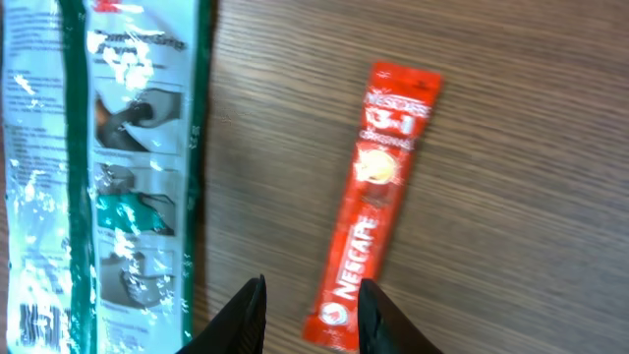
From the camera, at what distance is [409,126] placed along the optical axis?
15.4 cm

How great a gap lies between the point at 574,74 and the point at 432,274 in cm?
11.8

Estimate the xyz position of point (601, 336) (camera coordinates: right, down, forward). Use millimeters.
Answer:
(145, 80, 158)

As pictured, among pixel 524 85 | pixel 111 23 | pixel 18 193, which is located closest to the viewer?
pixel 524 85

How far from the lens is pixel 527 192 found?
156 mm

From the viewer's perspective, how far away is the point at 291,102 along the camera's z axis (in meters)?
0.174

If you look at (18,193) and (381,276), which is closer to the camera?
(381,276)

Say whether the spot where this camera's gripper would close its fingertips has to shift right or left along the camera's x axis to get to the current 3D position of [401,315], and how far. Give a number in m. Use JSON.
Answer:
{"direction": "right", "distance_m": 0.020}

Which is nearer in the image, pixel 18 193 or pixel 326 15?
pixel 326 15

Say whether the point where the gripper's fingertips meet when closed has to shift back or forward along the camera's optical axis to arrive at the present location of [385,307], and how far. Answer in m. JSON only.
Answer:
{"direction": "back", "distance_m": 0.022}

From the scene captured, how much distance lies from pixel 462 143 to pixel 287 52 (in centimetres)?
10.2

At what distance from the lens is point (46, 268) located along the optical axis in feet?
0.668

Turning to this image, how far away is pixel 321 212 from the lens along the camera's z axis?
7.01 inches

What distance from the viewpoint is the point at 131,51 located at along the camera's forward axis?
0.170 meters

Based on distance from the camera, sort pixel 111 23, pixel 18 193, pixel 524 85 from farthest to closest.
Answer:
pixel 18 193 > pixel 111 23 > pixel 524 85

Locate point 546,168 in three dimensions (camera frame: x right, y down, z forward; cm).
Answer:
(11.4, -0.4, 15.3)

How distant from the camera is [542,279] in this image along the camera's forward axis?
0.160 metres

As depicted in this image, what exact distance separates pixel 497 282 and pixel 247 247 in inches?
5.44

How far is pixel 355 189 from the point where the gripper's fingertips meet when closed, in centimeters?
7.7

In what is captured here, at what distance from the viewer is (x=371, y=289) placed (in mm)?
83

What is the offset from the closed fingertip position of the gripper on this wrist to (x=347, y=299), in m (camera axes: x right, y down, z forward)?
(0.019, 0.031, 0.076)

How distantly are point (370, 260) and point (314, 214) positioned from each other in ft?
0.127

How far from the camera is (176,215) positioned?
0.603ft

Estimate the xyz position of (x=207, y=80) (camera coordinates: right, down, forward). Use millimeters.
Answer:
(-59, -55, 181)

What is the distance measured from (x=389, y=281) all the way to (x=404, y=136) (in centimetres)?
8.0

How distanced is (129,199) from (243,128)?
0.255 ft

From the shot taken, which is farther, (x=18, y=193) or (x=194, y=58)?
(x=18, y=193)
